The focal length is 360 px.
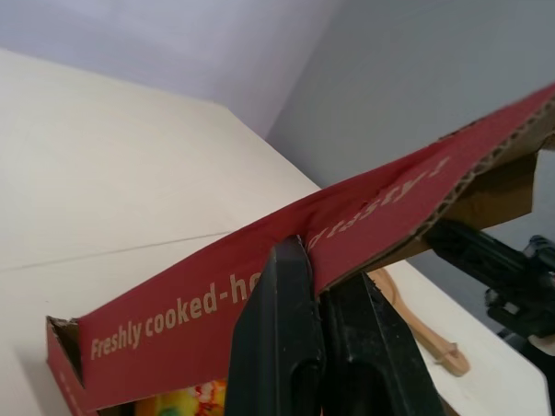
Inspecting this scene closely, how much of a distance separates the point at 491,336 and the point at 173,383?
62.2 centimetres

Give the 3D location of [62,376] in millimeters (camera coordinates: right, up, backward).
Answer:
(-111, -87, -184)

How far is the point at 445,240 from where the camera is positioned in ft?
0.76

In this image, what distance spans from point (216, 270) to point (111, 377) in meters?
0.08

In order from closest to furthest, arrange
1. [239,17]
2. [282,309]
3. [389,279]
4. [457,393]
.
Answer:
[282,309], [457,393], [389,279], [239,17]

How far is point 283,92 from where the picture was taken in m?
0.96

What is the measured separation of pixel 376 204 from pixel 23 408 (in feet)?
0.67

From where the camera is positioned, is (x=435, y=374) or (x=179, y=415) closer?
(x=179, y=415)

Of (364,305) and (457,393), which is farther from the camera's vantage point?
(457,393)

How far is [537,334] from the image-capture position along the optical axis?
0.23 meters

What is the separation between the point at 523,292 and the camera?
21.9cm

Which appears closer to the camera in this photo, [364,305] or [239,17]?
[364,305]

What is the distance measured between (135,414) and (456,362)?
0.39 m

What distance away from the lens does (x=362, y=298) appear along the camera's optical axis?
68 mm

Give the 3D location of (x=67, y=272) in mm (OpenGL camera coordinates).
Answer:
(-155, -48, -264)

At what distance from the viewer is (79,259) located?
28.3 centimetres

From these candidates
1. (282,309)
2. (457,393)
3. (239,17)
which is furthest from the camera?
(239,17)

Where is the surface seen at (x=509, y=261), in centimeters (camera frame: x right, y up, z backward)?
(14.1, -3.3, -22.1)

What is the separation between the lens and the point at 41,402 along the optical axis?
0.18m

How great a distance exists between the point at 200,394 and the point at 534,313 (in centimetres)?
20.5

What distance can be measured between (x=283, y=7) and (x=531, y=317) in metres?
0.82

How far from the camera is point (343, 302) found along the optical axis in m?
0.07

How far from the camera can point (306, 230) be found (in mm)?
102
